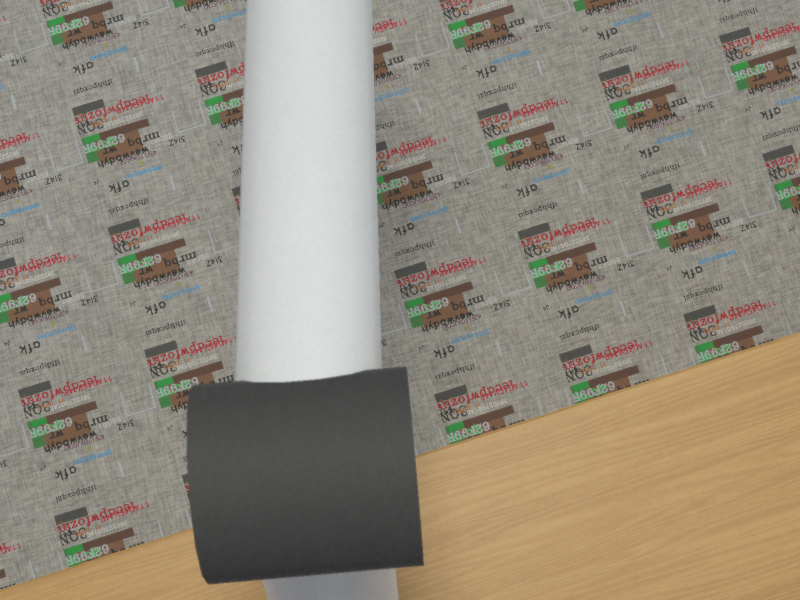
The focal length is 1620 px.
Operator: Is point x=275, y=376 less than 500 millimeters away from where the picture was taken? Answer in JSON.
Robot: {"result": false}
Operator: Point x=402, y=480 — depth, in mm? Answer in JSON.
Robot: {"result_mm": 608}
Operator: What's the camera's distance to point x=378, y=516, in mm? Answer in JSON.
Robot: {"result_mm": 611}
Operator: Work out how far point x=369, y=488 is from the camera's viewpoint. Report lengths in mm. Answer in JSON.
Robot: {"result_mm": 607}
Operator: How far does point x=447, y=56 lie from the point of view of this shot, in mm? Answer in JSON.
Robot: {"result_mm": 2093}
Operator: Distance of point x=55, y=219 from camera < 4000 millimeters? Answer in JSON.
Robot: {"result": true}
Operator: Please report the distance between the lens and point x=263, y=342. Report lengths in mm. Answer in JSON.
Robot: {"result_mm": 652}
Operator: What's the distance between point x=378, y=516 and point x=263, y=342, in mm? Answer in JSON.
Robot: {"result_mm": 90}
